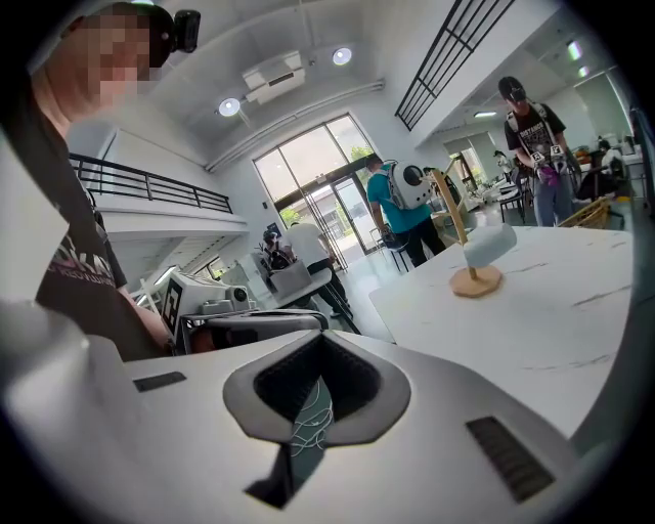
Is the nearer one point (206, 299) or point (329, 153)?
point (206, 299)

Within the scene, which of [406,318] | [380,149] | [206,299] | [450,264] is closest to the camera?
[206,299]

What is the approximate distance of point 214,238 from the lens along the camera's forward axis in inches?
142.56

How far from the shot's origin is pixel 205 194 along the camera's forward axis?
3084 mm

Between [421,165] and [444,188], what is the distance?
4.836 m

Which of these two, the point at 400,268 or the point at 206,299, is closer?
the point at 206,299

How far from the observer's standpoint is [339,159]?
4081mm

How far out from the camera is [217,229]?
3.063 meters

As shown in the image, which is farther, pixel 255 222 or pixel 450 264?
pixel 255 222

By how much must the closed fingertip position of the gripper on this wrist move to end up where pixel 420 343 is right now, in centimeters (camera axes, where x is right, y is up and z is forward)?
(23.1, -14.8, 19.7)

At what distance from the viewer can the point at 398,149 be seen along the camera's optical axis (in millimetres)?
3633

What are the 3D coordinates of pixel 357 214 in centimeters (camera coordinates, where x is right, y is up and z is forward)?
(96.7, 128.8, 441.2)

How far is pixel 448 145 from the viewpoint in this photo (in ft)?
11.450

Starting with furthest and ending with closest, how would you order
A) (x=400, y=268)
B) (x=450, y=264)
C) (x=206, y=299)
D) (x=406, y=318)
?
(x=400, y=268) → (x=450, y=264) → (x=406, y=318) → (x=206, y=299)

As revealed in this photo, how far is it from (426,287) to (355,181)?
441.3 cm

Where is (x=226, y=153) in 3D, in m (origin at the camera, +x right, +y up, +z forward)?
(-2.681, 2.874, 3.328)

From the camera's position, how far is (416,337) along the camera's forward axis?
0.327 metres

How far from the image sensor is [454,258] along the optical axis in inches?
20.74

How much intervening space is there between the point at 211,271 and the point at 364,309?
4745 mm

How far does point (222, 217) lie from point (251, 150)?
2.244 metres

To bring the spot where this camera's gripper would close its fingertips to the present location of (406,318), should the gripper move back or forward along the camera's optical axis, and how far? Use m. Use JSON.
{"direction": "forward", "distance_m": 0.299}

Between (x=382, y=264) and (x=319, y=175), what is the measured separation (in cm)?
301.2

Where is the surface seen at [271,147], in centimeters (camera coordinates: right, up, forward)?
(-159.8, 332.0, 395.3)

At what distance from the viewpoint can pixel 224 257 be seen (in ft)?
13.781

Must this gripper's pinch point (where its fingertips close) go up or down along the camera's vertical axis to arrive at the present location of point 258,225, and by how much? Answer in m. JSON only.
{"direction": "up", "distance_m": 0.968}

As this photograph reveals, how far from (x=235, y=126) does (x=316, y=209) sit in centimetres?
345.2

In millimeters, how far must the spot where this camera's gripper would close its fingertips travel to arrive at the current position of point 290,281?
1387
